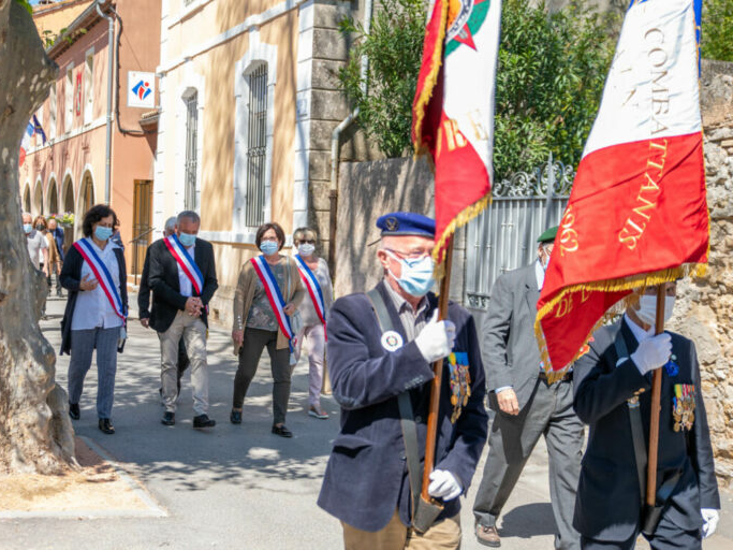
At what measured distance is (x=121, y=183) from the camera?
24.9 m

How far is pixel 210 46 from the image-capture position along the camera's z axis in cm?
1760

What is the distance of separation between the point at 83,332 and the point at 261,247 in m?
1.68

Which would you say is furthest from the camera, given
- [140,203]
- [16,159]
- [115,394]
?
[140,203]

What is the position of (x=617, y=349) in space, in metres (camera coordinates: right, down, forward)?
(1.00, 0.30, 3.85)

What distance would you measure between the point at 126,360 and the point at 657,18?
9.81m

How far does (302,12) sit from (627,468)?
11348mm

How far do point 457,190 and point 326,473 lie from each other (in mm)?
1173

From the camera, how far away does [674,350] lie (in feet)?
12.7

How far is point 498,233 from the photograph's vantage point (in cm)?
946

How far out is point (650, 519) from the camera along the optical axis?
12.4ft

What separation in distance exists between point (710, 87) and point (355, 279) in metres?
6.66

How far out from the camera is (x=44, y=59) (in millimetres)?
6186

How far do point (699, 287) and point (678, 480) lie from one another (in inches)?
130

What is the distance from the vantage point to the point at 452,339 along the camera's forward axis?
3.32m

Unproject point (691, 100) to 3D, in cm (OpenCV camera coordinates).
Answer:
(124, -66, 368)

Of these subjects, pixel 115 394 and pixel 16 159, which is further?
pixel 115 394

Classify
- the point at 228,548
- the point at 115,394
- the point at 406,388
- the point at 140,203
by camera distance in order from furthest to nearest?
1. the point at 140,203
2. the point at 115,394
3. the point at 228,548
4. the point at 406,388

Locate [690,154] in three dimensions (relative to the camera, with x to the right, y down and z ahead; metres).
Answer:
(1.23, -0.46, 3.67)

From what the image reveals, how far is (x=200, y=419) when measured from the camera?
327 inches

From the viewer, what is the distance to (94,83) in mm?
27510

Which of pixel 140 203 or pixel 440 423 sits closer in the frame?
pixel 440 423
